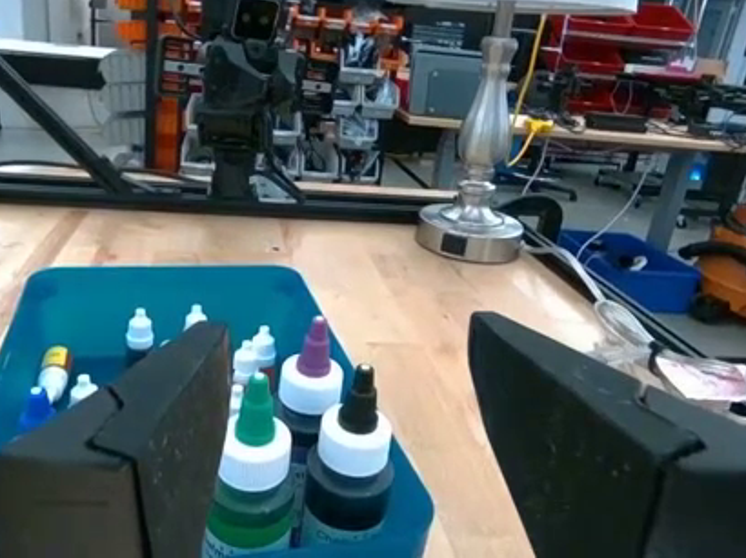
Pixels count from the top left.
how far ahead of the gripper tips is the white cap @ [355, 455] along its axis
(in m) About 0.076 m.
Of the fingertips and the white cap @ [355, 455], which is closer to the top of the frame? The fingertips.
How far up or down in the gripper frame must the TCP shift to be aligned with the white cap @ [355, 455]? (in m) 0.095 m down.
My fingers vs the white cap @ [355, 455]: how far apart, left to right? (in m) 0.012 m right.
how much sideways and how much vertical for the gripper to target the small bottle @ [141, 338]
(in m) 0.110 m left; 0.144 m down.
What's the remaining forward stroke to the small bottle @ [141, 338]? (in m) About 0.239 m.
